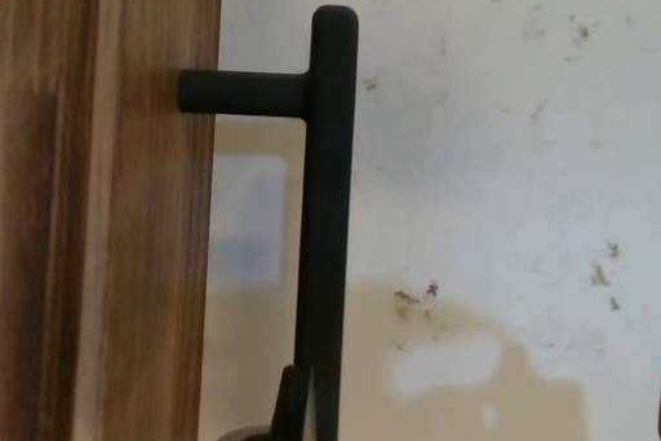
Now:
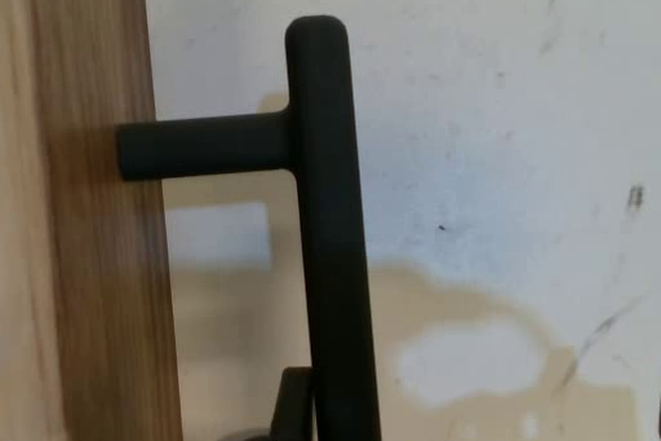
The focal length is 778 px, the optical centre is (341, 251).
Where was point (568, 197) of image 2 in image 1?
out of view
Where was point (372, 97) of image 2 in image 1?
out of view
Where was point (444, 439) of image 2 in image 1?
out of view
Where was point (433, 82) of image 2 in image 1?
out of view
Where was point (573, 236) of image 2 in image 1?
out of view
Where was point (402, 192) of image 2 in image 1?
out of view
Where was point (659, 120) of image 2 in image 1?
out of view
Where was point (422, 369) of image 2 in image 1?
out of view
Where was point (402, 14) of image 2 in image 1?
out of view
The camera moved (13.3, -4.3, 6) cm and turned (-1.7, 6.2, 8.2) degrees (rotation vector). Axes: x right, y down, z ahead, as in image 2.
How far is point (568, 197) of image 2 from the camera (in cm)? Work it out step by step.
Same point in image 1: out of view, so can't triangulate
Depth ≈ 25.4 cm
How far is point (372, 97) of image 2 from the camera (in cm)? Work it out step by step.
Same point in image 1: out of view, so can't triangulate
Depth ≈ 25.2 cm
